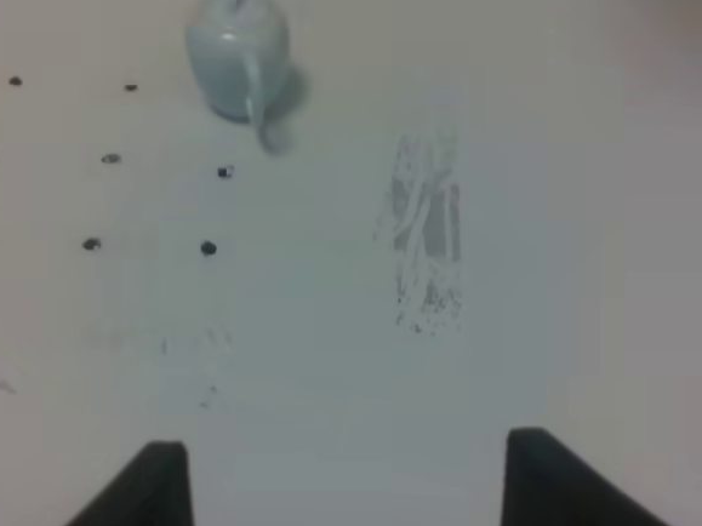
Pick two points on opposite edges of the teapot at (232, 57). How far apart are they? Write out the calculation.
Physical span ≈ 6.8 cm
Endpoints: (189, 57), (290, 57)
Span in the image = 290 - 189 = 101 px
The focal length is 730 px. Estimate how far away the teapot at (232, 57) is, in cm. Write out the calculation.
Depth = focal length · physical span / span in the image = 730 · 6.8 / 101 = 49.1 cm
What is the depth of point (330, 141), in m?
0.516
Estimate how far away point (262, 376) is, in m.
0.400
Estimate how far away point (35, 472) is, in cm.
36.7
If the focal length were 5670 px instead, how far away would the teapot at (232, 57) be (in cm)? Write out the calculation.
Depth = focal length · physical span / span in the image = 5670 · 6.8 / 101 = 381.7 cm
